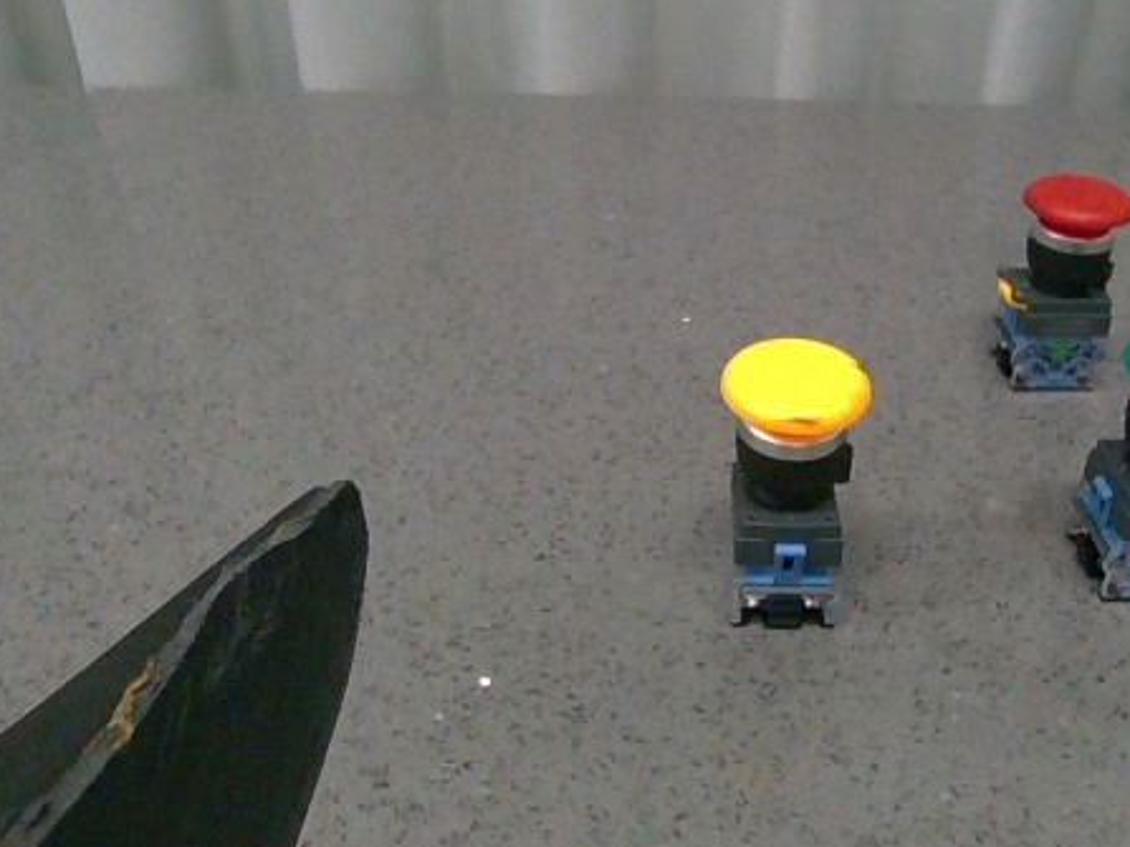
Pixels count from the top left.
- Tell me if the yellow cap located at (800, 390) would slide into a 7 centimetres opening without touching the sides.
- yes
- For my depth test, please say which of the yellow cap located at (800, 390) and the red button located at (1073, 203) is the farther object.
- the red button
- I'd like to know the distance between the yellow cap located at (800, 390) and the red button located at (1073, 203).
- 6.2 inches
